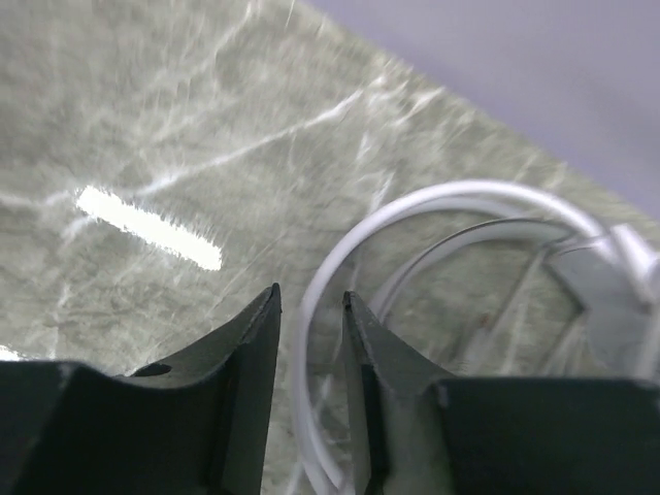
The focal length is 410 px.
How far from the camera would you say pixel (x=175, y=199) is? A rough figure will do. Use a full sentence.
In camera coordinates, pixel (x=175, y=199) has a depth of 0.20 m.
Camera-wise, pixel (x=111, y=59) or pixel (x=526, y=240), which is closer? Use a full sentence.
In the comparison between pixel (x=111, y=59) and pixel (x=526, y=240), the closer to the camera is pixel (x=111, y=59).
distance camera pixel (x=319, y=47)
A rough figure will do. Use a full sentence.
From the viewpoint of this photo, pixel (x=319, y=47) is 0.21 m away.
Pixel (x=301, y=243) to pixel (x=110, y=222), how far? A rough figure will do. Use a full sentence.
The straight-line distance between pixel (x=301, y=243) and pixel (x=110, y=222) is 0.09 m.
